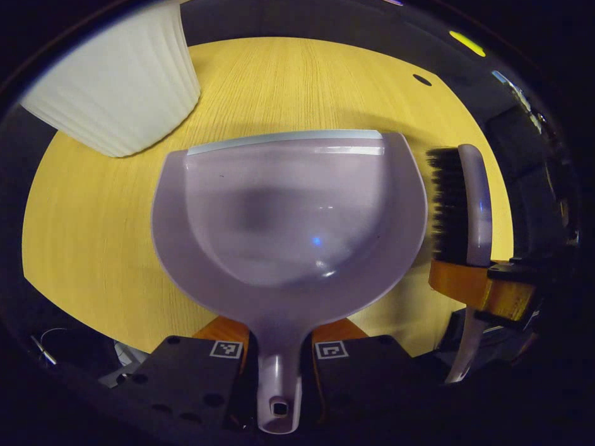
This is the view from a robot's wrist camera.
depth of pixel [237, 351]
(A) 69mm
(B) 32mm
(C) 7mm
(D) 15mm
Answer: A
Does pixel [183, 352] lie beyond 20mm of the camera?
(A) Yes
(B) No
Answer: A
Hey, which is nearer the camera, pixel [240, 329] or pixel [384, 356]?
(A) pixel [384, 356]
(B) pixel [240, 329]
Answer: A
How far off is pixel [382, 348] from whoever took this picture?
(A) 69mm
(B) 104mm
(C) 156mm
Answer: A
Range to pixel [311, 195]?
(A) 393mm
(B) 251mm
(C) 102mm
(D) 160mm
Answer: D
